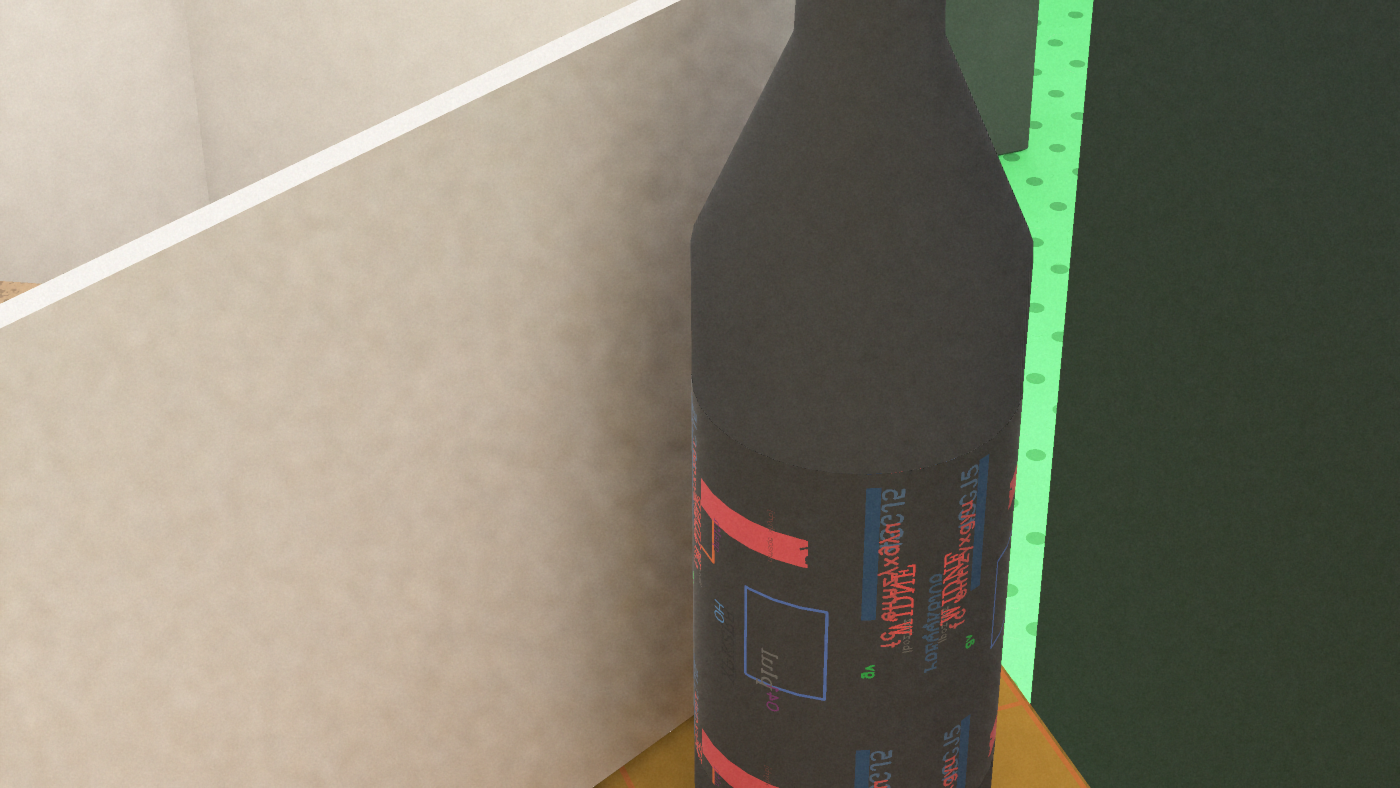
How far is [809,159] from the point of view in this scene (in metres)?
0.550

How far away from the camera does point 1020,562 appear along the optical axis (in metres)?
1.805

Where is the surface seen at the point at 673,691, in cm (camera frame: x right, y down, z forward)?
(-0.7, 8.1, 71.9)

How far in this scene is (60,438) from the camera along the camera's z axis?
51.6 centimetres

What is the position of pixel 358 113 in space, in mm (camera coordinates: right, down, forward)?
(-102, -83, 785)

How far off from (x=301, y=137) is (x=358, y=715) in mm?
250

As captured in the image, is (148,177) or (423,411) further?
(148,177)

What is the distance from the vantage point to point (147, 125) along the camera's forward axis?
0.836 metres

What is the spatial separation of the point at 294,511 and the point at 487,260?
0.231ft

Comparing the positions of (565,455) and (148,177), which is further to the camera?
(148,177)

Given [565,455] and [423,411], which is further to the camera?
[565,455]

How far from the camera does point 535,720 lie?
675mm

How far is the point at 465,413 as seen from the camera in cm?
60.5

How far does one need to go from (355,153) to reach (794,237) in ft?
0.305

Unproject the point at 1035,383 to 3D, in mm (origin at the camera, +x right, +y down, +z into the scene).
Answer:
(252, -8, 1980)

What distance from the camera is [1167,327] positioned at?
1.209 m

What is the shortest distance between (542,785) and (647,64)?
0.199m

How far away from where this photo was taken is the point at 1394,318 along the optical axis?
102.7 cm

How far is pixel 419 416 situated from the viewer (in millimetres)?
593

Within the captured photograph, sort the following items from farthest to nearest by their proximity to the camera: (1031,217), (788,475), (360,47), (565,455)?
(1031,217)
(360,47)
(565,455)
(788,475)

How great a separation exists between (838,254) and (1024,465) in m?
1.362

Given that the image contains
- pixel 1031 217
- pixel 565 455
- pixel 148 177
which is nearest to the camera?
pixel 565 455

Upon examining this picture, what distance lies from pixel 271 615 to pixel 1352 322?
59.8 cm
